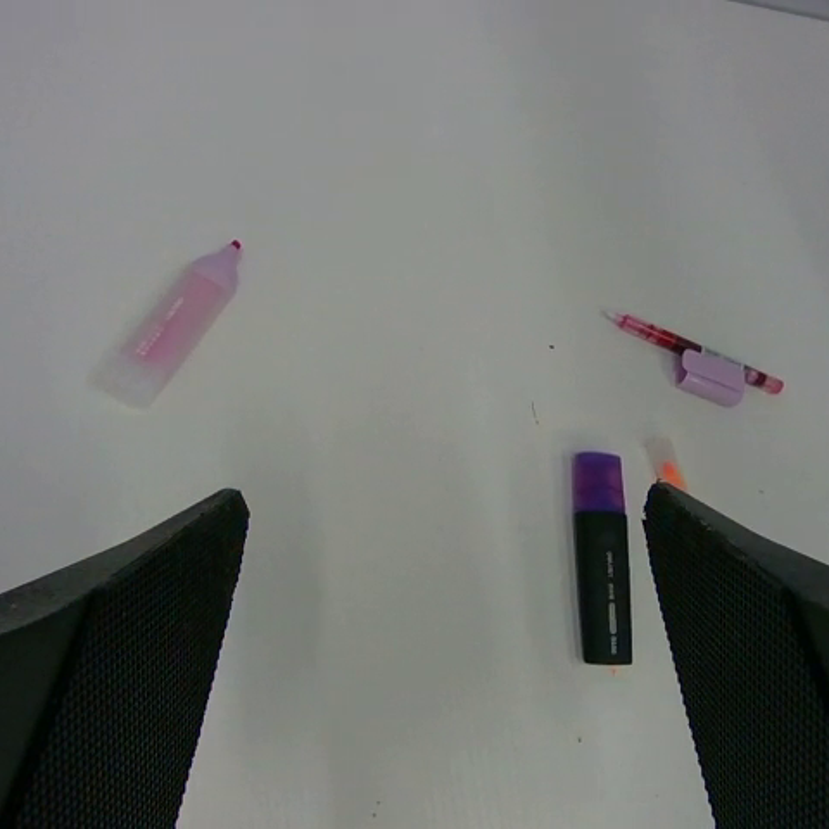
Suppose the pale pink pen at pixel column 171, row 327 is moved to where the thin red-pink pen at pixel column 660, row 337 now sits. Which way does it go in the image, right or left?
right

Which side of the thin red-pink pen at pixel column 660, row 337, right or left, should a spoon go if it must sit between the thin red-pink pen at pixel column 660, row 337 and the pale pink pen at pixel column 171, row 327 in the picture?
left

